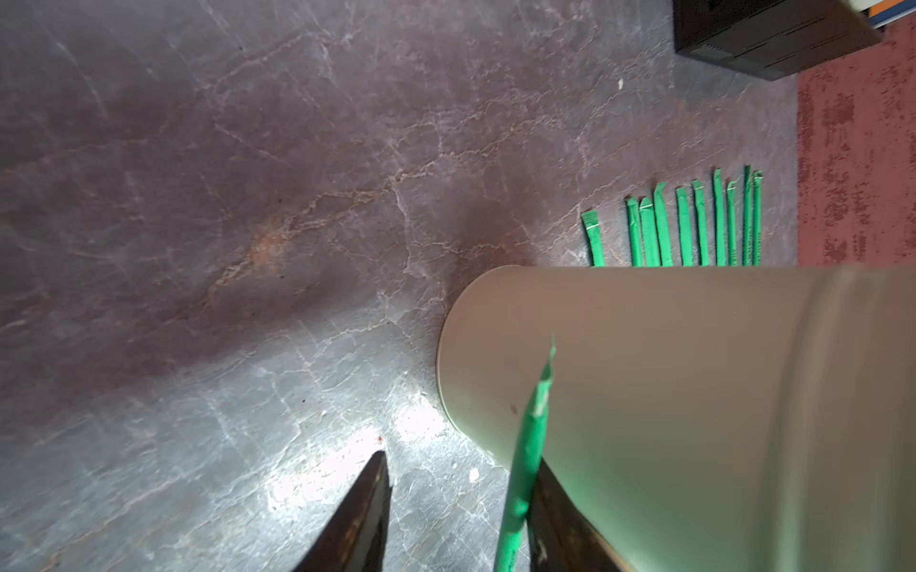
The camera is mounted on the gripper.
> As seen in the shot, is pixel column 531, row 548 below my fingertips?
yes
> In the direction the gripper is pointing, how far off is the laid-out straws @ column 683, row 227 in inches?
9.3
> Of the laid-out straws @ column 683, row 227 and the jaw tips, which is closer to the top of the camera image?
the laid-out straws @ column 683, row 227
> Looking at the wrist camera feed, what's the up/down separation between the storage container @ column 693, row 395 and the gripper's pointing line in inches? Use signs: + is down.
-1.2
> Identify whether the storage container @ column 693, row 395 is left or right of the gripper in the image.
right
